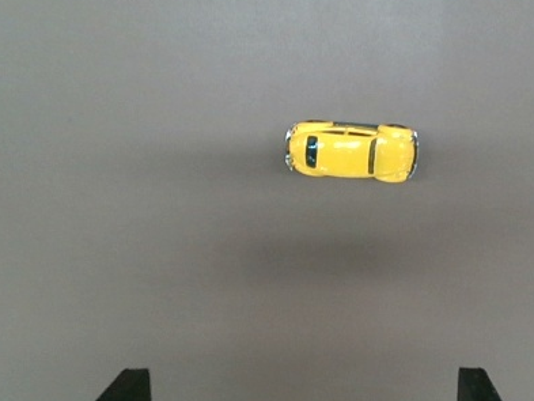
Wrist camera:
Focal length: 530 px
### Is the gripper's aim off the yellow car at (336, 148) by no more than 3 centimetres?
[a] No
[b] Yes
a

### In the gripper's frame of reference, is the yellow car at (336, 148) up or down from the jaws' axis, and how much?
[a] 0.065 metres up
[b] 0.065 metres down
a

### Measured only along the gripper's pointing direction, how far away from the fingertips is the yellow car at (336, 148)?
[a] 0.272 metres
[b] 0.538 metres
a

